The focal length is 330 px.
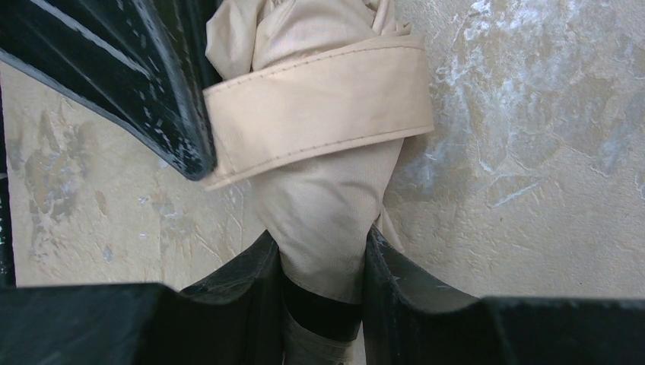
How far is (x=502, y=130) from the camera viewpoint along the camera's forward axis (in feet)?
0.45

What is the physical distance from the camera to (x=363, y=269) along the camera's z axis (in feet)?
0.37

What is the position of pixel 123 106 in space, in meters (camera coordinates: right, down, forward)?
(-0.064, -0.025, 0.102)

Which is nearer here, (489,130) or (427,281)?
(427,281)

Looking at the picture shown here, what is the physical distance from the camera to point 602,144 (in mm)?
129

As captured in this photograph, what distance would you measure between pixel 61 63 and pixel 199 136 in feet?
0.14

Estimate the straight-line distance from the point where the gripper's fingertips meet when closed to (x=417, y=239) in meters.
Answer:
0.04

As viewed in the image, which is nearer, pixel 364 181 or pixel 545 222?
pixel 364 181

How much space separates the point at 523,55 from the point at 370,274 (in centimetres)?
10.5

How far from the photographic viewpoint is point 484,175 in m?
0.14

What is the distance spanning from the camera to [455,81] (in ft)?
0.45

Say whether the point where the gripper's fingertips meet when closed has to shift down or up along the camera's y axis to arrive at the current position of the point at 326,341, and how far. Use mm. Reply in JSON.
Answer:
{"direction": "down", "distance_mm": 25}

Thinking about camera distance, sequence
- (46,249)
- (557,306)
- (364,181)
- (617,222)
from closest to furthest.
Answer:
(557,306), (364,181), (617,222), (46,249)

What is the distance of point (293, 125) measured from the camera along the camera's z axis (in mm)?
97

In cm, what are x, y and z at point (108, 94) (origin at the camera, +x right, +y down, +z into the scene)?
(-6.8, -2.8, 10.0)

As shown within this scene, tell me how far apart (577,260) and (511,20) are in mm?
102

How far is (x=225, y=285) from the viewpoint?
0.08 m

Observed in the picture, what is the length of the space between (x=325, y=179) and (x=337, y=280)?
0.109 ft

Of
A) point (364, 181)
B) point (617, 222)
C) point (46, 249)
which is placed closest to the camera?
point (364, 181)

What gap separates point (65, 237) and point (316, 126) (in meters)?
0.19

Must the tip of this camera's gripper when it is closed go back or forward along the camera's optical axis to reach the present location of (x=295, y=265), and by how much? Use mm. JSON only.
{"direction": "back", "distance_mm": 44}

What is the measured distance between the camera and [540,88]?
130 mm

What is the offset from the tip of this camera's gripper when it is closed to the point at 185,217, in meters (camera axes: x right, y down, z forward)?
(-0.074, -0.010, 0.027)

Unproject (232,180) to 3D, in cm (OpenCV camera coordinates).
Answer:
(-3.2, -0.2, 11.0)

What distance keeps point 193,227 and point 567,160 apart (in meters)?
0.18

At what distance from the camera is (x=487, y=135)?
0.450 ft

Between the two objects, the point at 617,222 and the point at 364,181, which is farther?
the point at 617,222
